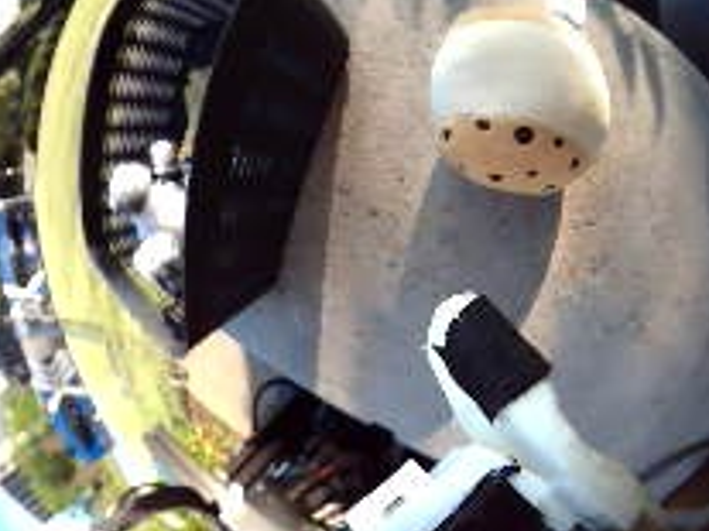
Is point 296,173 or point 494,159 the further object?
point 296,173

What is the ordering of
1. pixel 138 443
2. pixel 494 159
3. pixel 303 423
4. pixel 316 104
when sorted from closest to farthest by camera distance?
1. pixel 494 159
2. pixel 316 104
3. pixel 303 423
4. pixel 138 443

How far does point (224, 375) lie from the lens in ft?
4.59

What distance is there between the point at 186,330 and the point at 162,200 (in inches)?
4.60

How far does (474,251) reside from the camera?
21.8cm

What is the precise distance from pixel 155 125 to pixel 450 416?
56.4 centimetres

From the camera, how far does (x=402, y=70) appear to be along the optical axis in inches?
7.94

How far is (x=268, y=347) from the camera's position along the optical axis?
1.199 ft

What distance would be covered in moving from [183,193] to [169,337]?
0.15m

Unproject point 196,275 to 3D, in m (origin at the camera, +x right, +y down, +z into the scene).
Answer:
(-0.118, 0.006, 0.176)

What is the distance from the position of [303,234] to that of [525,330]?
0.25m

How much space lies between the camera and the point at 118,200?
0.525ft

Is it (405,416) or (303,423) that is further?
(303,423)

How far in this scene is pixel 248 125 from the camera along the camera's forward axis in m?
0.15

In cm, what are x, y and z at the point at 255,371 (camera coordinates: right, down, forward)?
(-52.5, 55.6, 124.8)

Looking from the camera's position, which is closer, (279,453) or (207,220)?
(207,220)

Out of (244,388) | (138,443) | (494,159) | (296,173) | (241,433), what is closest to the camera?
(494,159)

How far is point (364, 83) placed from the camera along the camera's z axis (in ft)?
0.71

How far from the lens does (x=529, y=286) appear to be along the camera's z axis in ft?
0.67

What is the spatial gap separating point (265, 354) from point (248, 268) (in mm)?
190

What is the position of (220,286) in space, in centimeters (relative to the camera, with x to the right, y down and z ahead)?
(-11.8, 1.7, 21.3)

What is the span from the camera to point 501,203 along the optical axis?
199mm

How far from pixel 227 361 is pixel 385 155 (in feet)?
4.89
